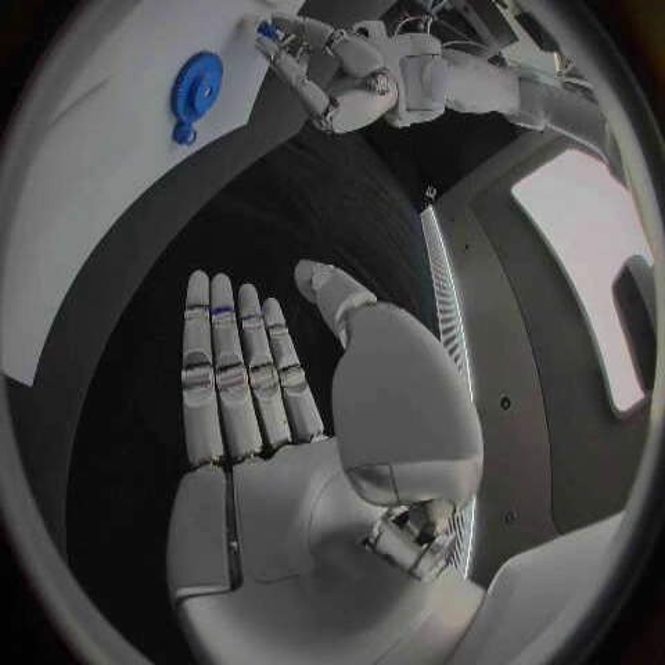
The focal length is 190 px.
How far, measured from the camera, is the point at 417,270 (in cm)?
179.3

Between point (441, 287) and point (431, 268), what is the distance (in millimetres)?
365

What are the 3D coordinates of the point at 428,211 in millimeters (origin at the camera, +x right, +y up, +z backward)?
(1713, 1635, -2630)

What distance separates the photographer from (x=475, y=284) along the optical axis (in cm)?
152.6

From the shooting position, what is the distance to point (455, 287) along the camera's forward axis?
1770 millimetres

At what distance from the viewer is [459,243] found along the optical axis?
1871 millimetres

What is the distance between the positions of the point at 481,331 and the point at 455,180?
7.112 ft

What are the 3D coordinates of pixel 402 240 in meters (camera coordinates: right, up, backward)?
(0.754, 0.738, -1.701)

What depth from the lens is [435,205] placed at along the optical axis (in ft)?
8.154

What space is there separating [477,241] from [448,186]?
1261mm

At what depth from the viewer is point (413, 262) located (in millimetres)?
1761

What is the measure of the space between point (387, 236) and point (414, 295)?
49.0 cm

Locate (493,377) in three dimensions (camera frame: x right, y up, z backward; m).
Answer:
(1.302, -0.287, -1.097)

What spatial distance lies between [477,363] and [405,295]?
2.668 ft

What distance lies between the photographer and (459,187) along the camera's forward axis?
207.6cm

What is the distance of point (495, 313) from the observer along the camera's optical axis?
1.243m

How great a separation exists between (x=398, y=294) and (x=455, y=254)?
1307 millimetres

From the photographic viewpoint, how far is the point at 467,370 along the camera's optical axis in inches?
53.20
